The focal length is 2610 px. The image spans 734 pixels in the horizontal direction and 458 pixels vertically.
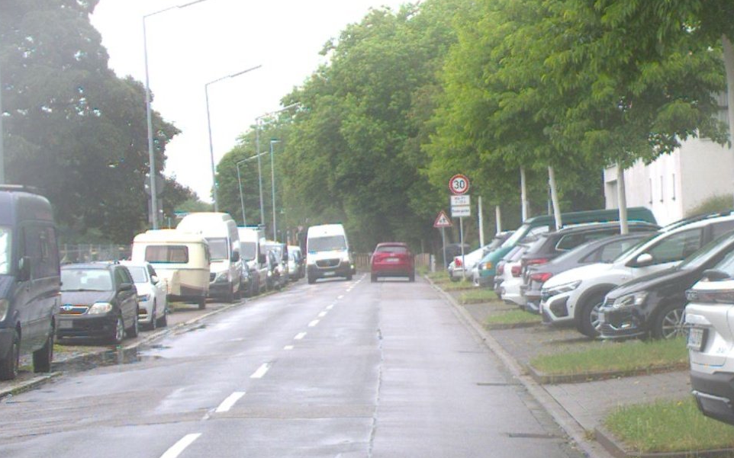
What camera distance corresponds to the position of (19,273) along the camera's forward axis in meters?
34.9

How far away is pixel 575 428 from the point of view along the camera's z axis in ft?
72.4

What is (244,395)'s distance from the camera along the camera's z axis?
26.3 metres

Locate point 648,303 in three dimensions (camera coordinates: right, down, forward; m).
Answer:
(3.45, 0.90, 31.86)

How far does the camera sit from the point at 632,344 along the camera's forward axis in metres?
30.1

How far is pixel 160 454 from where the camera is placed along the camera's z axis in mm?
18984

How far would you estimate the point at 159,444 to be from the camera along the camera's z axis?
20.0m

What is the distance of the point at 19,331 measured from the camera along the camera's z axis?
3424 cm

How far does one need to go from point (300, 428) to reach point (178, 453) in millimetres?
2443

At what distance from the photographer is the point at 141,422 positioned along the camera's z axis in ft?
77.5

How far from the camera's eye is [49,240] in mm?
36411

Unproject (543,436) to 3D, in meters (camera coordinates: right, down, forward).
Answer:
(1.41, 1.65, 20.81)

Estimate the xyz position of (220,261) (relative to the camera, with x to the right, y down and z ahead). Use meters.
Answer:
(-3.97, 0.87, 70.71)
